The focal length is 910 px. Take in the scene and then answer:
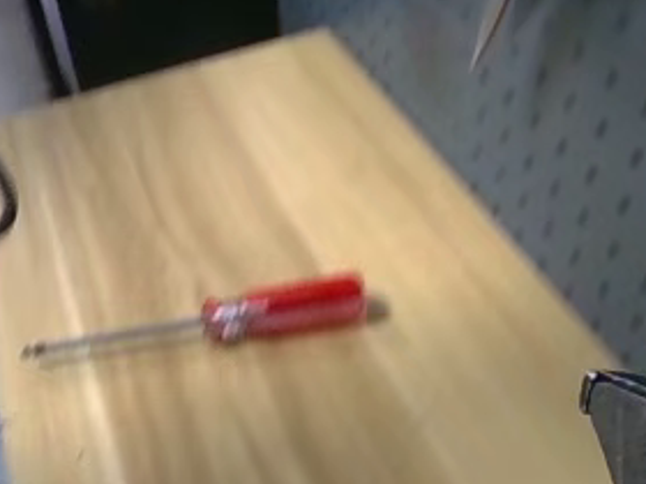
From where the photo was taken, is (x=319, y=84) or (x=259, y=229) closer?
(x=259, y=229)

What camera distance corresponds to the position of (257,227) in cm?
51.6

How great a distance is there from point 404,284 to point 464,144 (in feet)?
0.294

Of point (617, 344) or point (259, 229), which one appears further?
point (259, 229)

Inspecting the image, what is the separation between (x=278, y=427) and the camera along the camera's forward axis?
40.9 centimetres

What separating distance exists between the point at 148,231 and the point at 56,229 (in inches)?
2.23

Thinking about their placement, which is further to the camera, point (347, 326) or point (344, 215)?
point (344, 215)

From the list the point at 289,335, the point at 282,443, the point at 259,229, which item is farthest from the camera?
the point at 259,229

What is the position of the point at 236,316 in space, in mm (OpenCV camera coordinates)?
(-43, 37, 444)

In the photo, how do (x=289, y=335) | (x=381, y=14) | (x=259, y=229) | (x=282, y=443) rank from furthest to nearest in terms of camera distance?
(x=381, y=14) → (x=259, y=229) → (x=289, y=335) → (x=282, y=443)

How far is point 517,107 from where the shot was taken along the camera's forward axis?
444 millimetres

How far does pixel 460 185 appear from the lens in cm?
53.3

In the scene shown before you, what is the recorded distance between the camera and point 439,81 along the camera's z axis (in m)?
0.525

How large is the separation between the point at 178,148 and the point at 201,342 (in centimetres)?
17.1

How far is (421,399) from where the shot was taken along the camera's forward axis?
0.418m

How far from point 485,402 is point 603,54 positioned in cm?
15.3

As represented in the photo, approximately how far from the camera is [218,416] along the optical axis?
414 millimetres

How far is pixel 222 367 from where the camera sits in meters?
0.437

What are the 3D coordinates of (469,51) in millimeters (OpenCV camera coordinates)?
(70, -93, 475)

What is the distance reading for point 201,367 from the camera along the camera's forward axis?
0.437 m

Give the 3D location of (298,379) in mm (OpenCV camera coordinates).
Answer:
(-12, 65, 430)

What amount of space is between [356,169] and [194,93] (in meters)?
0.144

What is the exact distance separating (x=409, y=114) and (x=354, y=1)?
92 mm
